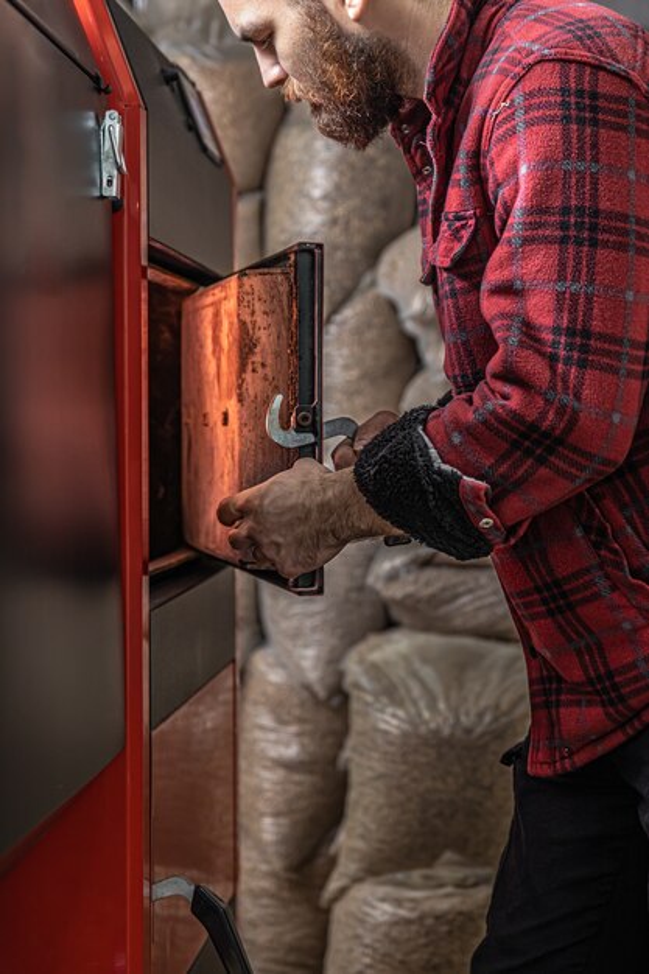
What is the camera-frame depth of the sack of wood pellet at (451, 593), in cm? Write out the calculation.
Edge pixels: (368, 582), (506, 601)
True span parallel to the image plane ≈ 28.3 cm
Span in pixels = √((506 - 368)² + (601 - 582)²) = 139 px
Focal length ≈ 1200 px
Distance = focal length · true span / span in pixels = 1200 · 28.3 / 139 = 244.3 cm
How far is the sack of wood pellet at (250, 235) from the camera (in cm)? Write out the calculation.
Edge pixels: (249, 192), (247, 266)
True span parallel to the image plane ≈ 15.8 cm
Span in pixels = √((249 - 247)² + (266 - 192)²) = 74 px
Distance = focal length · true span / span in pixels = 1200 · 15.8 / 74 = 256.2 cm
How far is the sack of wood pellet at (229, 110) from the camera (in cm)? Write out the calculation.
Edge pixels: (186, 47), (258, 189)
True span parallel to the image plane ≈ 33.6 cm
Span in pixels = √((258 - 186)² + (189 - 47)²) = 159 px
Distance = focal length · true span / span in pixels = 1200 · 33.6 / 159 = 253.6 cm
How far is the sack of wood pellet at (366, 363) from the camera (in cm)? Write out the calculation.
Edge pixels: (370, 288), (369, 417)
True span parallel to the image plane ≈ 26.5 cm
Span in pixels = √((370 - 369)² + (417 - 288)²) = 129 px
Distance = focal length · true span / span in pixels = 1200 · 26.5 / 129 = 246.5 cm
